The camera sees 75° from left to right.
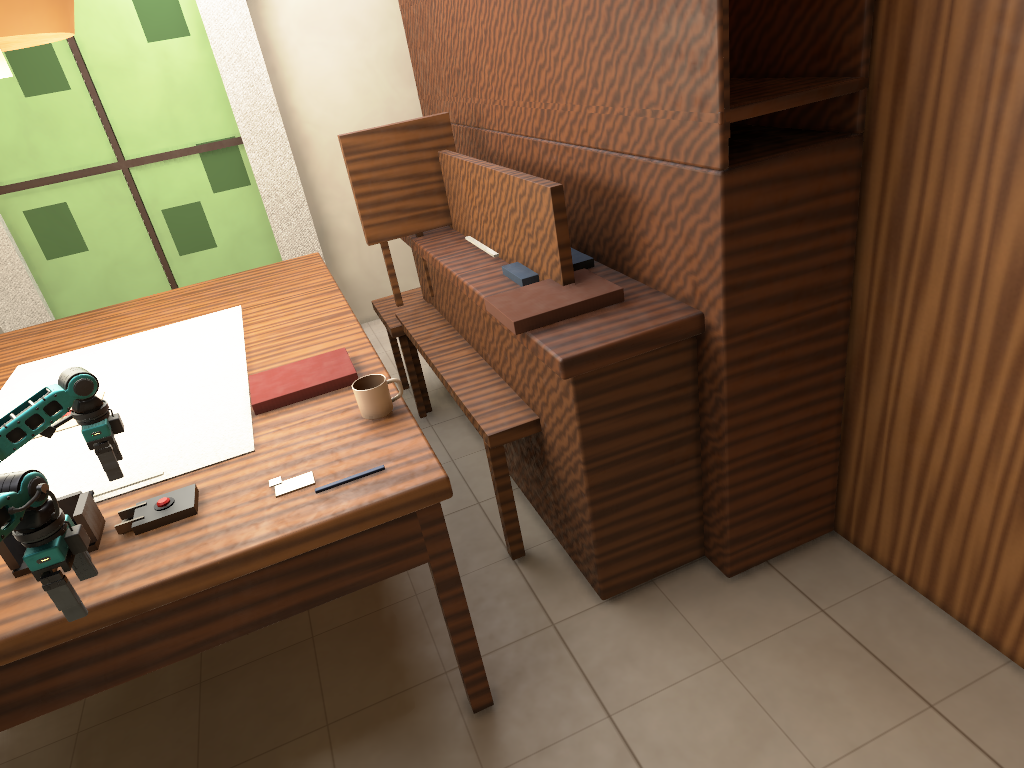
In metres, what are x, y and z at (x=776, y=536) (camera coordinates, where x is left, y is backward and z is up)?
(-0.827, -2.101, -0.477)

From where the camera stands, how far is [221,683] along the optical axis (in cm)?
206.3

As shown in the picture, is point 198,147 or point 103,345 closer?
point 103,345

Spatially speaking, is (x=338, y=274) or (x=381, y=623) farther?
(x=338, y=274)

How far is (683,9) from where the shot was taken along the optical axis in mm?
1466

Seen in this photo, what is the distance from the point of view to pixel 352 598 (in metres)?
2.295

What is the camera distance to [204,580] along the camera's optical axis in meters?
1.343

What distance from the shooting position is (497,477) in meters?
2.167

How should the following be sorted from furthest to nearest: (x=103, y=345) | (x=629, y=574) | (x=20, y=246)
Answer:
(x=20, y=246)
(x=103, y=345)
(x=629, y=574)

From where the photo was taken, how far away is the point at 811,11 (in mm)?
1637

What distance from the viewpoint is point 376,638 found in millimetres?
2121

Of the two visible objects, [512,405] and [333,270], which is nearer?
[512,405]

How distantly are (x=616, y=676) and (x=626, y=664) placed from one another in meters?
0.048

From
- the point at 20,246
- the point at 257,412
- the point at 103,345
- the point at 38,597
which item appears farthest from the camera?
the point at 20,246

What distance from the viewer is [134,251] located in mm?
3872

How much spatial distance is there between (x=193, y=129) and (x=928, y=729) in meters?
4.160

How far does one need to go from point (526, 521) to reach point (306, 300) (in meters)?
1.252

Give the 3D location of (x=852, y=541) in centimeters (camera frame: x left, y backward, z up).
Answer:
(-108.4, -214.0, -50.1)

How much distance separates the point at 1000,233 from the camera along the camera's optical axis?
140.3 cm

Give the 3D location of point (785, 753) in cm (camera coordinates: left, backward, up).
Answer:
(-65.1, -159.9, -87.9)

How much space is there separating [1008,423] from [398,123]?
2286mm

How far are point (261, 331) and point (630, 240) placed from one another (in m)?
1.391

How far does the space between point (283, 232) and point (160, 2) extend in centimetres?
128.1
